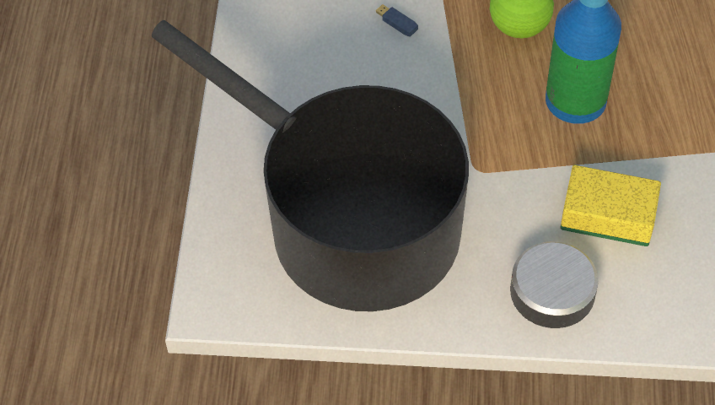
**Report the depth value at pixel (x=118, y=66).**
about 8.3 feet

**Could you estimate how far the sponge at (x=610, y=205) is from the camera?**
about 5.1 feet

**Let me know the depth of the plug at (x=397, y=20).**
about 5.7 feet

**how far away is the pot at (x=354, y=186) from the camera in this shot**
about 5.3 feet

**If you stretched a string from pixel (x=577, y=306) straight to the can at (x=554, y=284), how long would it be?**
about 0.1 feet

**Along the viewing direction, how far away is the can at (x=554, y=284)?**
about 4.9 feet

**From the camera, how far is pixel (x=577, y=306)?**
about 4.9 feet

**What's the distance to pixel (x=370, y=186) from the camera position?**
about 5.3 feet

